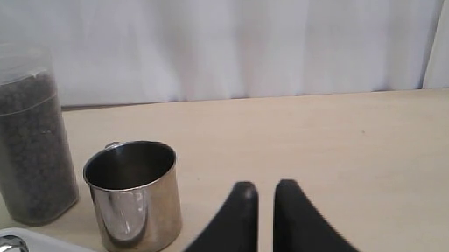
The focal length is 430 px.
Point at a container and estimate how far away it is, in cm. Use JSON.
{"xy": [17, 120], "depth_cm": 39.5}
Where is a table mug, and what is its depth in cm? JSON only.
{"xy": [130, 177], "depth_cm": 44.2}
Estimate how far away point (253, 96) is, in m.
0.730
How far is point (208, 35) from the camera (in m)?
0.676
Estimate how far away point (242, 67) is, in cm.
70.5
